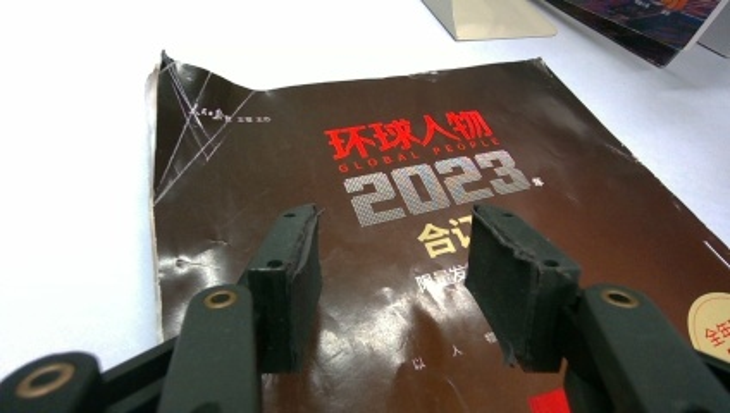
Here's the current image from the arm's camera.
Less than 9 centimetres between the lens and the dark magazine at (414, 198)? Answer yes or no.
No
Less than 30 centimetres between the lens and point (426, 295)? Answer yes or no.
Yes
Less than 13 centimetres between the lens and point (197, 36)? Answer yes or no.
No
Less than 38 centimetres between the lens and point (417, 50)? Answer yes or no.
Yes
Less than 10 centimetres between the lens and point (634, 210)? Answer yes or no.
No
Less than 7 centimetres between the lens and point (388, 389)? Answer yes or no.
No
